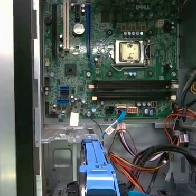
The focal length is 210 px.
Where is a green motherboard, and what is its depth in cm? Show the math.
Pixel: (117, 61)
Endpoints: (44, 50), (176, 50)
Size in pixels = 176 - 44 = 132 px
Real size: about 24.5 cm
Distance from the camera = focal length * real size / size in pixels = 210 * 24.5 / 132 = 39.0 cm
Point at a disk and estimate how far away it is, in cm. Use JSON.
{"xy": [100, 185], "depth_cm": 12.3}
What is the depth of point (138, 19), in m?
0.382
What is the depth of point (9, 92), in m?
0.399
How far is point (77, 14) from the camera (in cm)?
37.4
